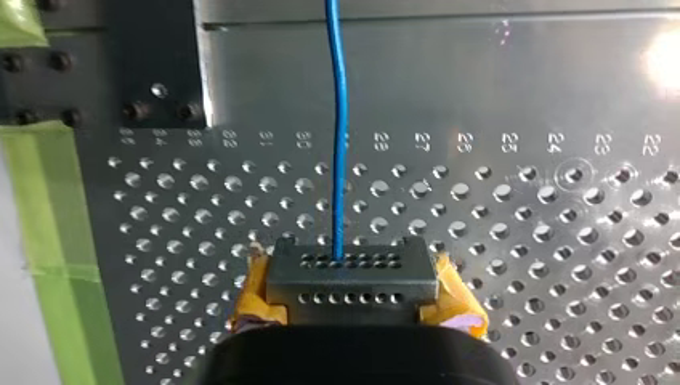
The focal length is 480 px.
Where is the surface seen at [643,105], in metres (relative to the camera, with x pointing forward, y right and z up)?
(0.209, 0.130, 0.044)

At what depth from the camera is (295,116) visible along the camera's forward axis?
24.3cm

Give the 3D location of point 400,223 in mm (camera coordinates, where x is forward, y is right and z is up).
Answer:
(250, 30, -9)

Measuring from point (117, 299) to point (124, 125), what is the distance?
114 mm

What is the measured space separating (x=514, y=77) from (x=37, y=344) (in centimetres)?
34.4

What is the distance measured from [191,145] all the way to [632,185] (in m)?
0.218

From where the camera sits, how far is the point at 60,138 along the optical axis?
274 mm

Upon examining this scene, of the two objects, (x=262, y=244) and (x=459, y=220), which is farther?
(x=262, y=244)

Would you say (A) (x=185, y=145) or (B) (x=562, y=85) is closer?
(B) (x=562, y=85)

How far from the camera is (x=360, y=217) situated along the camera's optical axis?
0.831 feet

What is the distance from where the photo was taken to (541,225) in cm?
23.5

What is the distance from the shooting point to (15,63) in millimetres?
262

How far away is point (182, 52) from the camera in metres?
0.240

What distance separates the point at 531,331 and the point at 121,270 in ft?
0.787

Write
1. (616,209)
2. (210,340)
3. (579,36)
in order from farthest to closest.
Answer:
(210,340) > (616,209) > (579,36)

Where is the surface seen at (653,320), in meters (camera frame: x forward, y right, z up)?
(0.240, 0.154, -0.056)

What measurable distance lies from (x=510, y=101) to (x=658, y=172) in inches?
2.86

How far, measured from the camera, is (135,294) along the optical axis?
0.987 feet

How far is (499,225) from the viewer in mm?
240

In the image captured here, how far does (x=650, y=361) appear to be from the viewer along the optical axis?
247mm

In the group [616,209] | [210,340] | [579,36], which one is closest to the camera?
[579,36]

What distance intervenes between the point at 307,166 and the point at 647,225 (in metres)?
0.164
